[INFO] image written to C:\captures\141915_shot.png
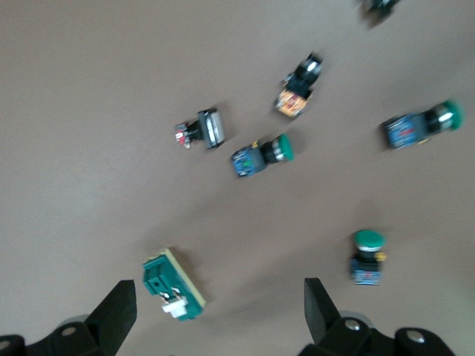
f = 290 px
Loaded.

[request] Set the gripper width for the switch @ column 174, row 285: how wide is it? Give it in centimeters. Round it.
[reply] 5
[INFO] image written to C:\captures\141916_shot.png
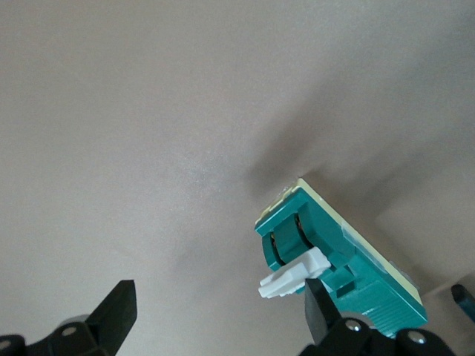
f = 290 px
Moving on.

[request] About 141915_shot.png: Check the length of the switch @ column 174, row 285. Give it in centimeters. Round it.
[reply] 12
